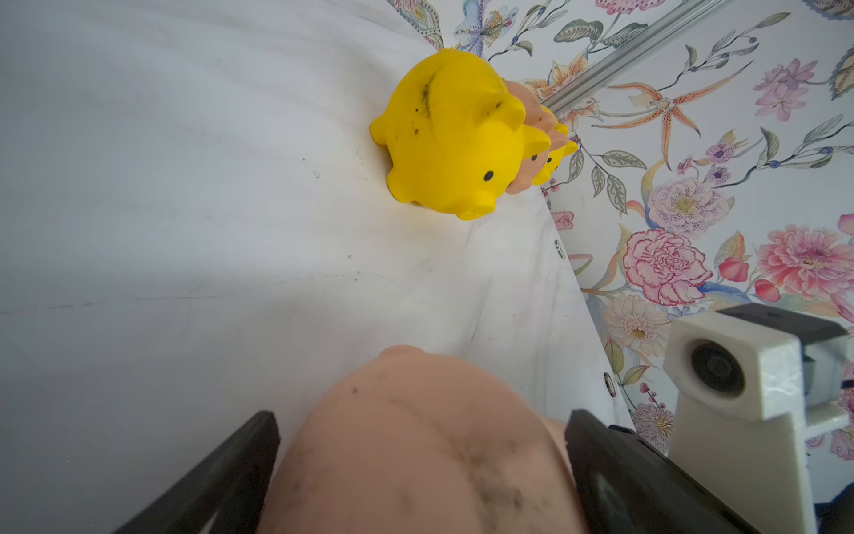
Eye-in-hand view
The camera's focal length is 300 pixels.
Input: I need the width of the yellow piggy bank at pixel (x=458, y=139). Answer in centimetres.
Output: 10 cm
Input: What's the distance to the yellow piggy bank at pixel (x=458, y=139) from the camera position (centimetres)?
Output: 19 cm
